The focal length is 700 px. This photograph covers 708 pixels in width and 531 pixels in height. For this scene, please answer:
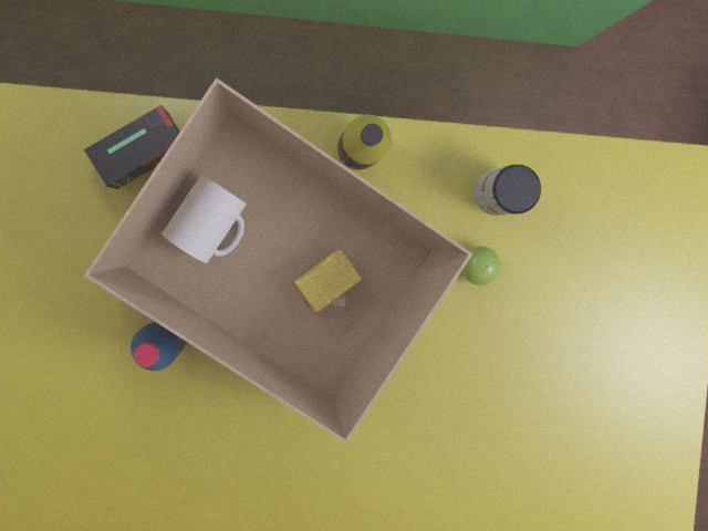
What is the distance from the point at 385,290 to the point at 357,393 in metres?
0.20

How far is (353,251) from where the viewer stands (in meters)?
1.12

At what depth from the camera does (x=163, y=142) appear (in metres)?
1.01

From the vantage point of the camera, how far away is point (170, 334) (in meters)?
0.96

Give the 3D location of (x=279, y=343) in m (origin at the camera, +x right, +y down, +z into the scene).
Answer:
(-0.120, 0.125, 1.116)

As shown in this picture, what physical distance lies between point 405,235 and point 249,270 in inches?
10.13

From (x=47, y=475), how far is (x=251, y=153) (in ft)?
1.98

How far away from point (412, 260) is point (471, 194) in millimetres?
146

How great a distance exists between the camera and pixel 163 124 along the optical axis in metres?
1.01

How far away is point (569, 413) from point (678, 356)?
0.21 m

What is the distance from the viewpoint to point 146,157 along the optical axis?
3.319 feet

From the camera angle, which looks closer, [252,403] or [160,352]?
[160,352]

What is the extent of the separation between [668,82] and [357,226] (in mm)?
1227

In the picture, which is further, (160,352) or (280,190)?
(280,190)

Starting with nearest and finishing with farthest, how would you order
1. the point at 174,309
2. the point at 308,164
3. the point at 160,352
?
the point at 160,352 < the point at 174,309 < the point at 308,164

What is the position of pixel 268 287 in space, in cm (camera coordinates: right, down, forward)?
(-13.7, 3.5, 110.9)

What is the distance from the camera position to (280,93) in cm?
179.2

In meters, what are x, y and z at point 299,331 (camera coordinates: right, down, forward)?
(-0.088, 0.106, 1.118)

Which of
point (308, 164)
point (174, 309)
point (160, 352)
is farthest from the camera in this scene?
point (308, 164)

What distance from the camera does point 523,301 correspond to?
115.9 centimetres

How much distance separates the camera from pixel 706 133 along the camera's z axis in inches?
75.60

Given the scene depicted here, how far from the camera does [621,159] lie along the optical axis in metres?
1.17
